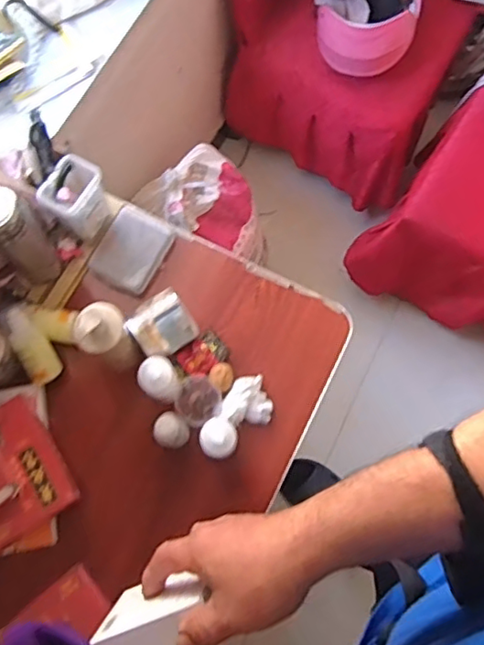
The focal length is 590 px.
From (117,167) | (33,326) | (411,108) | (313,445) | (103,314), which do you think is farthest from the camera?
(313,445)

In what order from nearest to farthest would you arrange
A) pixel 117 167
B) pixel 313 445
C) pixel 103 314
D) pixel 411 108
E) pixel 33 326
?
1. pixel 103 314
2. pixel 33 326
3. pixel 117 167
4. pixel 411 108
5. pixel 313 445

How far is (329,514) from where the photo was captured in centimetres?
38.5

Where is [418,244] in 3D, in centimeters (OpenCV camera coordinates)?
(40.2, -17.9, 135.5)

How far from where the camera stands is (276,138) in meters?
1.65

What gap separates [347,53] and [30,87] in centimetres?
69.5

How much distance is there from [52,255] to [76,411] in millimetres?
226

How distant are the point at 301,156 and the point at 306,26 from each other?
0.39 meters

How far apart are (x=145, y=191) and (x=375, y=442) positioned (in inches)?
35.34

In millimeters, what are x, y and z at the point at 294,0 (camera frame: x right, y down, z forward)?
(119, -731, 1296)

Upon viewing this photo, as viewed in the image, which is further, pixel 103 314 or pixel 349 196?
pixel 349 196

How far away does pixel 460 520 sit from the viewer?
369 mm

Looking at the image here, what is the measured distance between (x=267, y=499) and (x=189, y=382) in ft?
0.61

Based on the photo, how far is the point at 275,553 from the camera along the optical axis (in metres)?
0.39

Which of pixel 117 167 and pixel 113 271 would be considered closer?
pixel 113 271

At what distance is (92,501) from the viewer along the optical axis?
0.82 metres

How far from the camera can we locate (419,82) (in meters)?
1.42

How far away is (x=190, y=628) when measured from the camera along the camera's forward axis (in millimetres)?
422

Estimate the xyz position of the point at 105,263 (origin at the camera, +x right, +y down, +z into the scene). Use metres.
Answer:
(-0.205, -0.088, 0.866)

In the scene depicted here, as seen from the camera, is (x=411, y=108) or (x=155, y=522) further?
(x=411, y=108)

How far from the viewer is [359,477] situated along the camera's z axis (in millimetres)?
396

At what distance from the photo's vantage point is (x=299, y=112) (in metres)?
1.53

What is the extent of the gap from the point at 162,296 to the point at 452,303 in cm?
92.9
